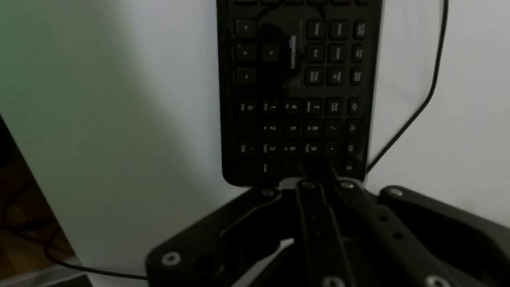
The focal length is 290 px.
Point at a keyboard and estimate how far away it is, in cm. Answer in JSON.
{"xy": [298, 44], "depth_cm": 24.5}
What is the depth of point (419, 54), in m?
0.275
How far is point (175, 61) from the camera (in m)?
0.254
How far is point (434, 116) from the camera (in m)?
0.294
